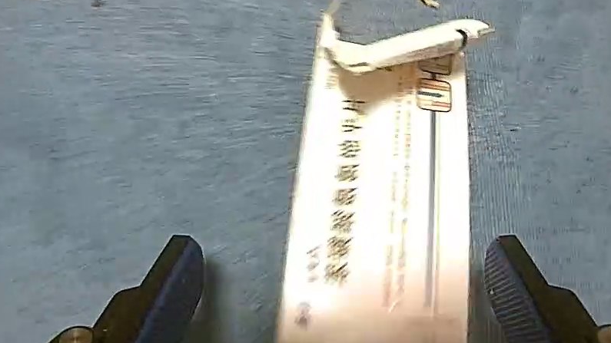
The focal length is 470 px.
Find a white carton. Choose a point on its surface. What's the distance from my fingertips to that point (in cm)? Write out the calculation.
Where the fingertips would meet: pixel (345, 240), depth ≈ 13.1 cm
White carton: pixel (379, 207), depth ≈ 12.8 cm
Ahead = object depth − fingertip depth = 12.8 − 13.1 = -0.3 cm
Right of the fingertips ≈ 0.9 cm
Down from the fingertips ≈ -1.0 cm
Straight-line distance = √(ahead² + right² + down²) = √((-0.3)² + 0.9² + (-1.0)²) = 1.4 cm
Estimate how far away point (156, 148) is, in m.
0.14
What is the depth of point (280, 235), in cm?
13.5
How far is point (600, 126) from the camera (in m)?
0.17
